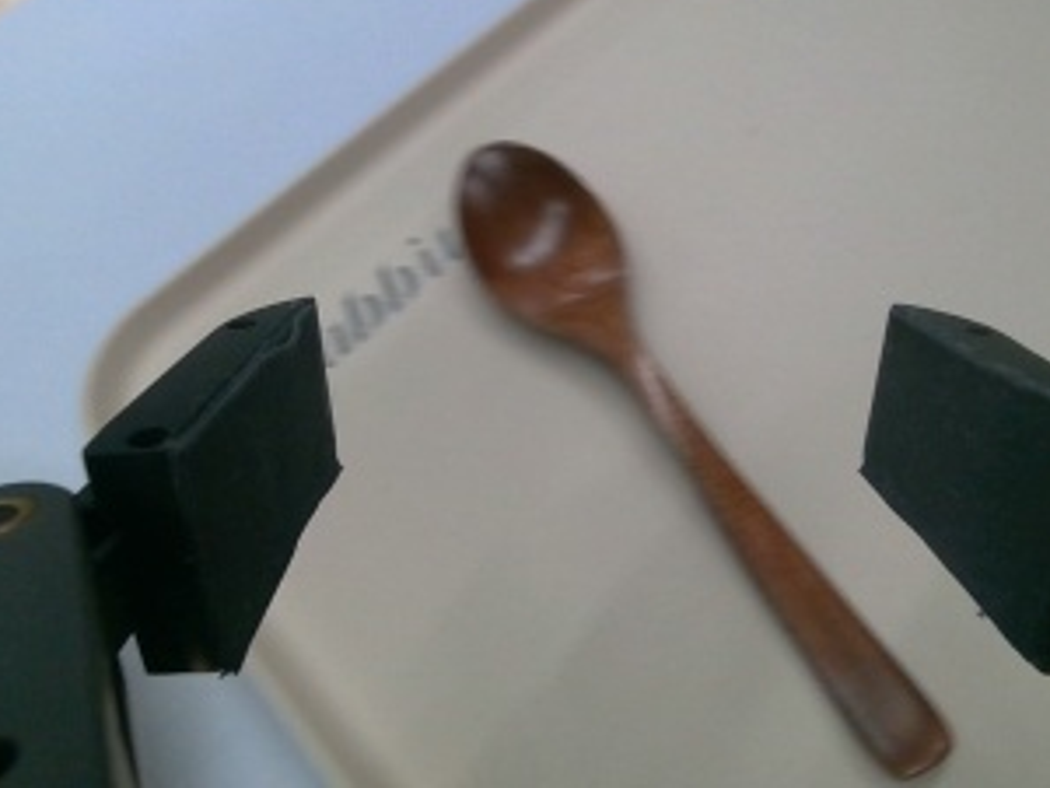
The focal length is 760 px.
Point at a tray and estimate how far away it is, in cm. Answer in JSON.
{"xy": [841, 117], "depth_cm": 23.3}
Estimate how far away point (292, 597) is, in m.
0.186
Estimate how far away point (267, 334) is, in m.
0.095
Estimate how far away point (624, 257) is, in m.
0.214
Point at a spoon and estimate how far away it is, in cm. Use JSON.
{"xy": [537, 222], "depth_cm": 21.4}
